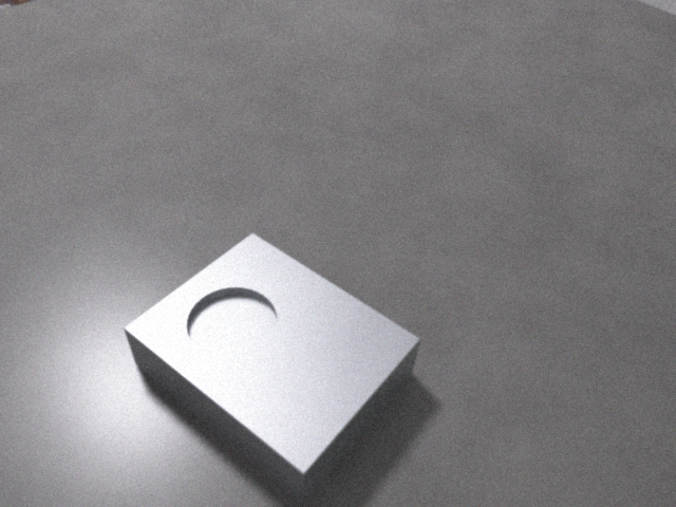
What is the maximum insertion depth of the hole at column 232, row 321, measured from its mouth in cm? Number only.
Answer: 0.5
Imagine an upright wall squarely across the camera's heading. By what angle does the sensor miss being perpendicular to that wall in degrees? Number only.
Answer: 44
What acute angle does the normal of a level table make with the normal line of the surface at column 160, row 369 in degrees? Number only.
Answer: 90
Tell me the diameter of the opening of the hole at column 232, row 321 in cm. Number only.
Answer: 4.2
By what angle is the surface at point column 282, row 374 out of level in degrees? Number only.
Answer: 0
